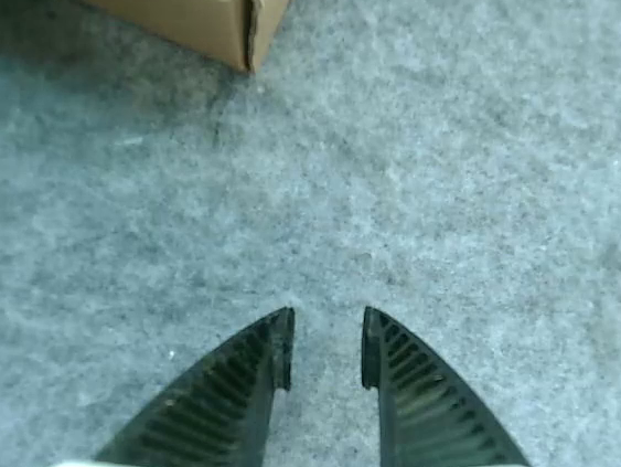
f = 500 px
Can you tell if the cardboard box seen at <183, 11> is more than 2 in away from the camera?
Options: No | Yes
Yes
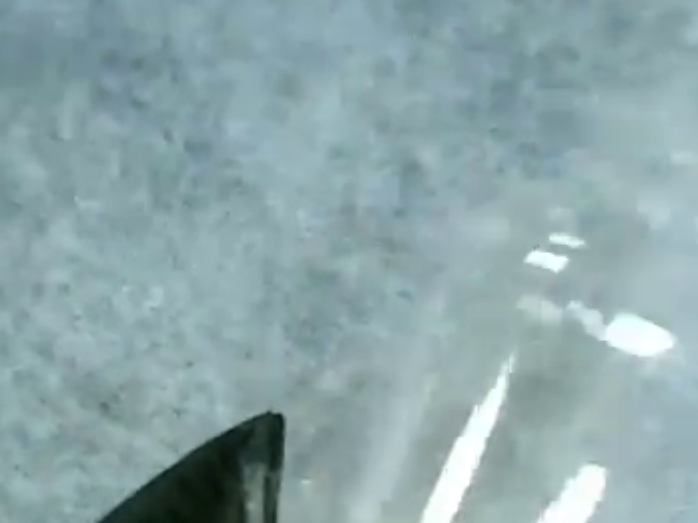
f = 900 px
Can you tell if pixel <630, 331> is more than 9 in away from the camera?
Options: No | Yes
No
